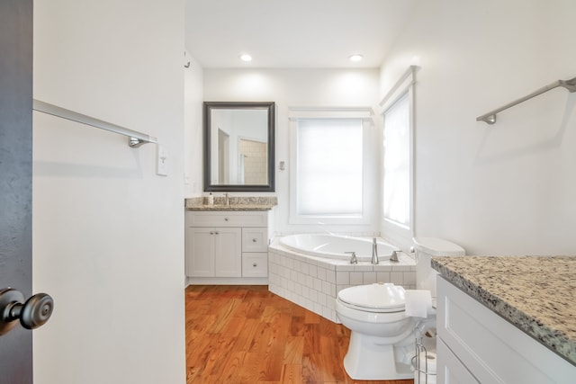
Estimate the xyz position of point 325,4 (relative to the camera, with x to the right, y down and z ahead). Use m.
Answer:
(0.31, -1.57, 2.35)

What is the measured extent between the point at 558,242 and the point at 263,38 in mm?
2867

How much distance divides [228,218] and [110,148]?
2388 millimetres

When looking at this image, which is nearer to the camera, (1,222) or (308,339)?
(1,222)

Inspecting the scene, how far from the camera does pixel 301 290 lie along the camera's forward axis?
2635 mm

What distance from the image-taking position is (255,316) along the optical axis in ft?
7.94

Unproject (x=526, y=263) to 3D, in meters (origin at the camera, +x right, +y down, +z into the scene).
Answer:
(0.68, 0.20, 0.80)

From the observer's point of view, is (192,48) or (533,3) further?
(192,48)

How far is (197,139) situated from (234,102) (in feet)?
2.19

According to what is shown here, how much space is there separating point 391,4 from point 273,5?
997 millimetres

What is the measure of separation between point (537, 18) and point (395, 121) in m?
1.85

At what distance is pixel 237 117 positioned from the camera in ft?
11.8

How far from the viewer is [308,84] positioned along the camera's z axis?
3561mm

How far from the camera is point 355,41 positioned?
9.60 feet

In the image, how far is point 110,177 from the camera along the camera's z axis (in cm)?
80

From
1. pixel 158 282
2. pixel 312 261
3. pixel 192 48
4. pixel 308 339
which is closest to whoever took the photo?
pixel 158 282

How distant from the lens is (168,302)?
3.76 feet

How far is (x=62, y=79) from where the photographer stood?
0.63 meters

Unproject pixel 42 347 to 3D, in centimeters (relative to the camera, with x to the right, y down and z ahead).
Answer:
(-51, 32, 58)

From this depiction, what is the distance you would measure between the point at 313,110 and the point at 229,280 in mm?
2296

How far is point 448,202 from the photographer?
182cm

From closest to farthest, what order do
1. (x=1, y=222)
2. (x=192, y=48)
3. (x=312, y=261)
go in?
(x=1, y=222)
(x=312, y=261)
(x=192, y=48)

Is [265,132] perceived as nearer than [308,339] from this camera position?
No
